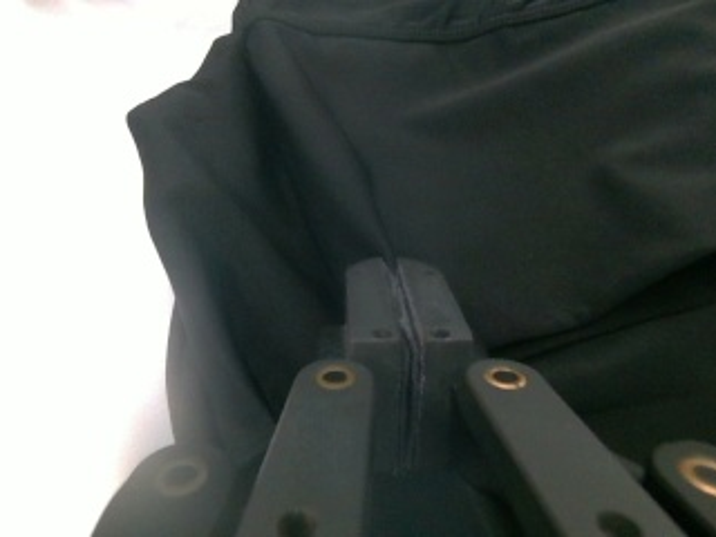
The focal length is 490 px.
Would you say the point at 3,300 sits under 20 cm away from the camera?
A) Yes
B) No
A)

Is it more than 20 cm from the camera to the point at 553,361?
A) Yes
B) No
B)

The point at 415,278 further away than the point at 206,260?
A) Yes
B) No
B)

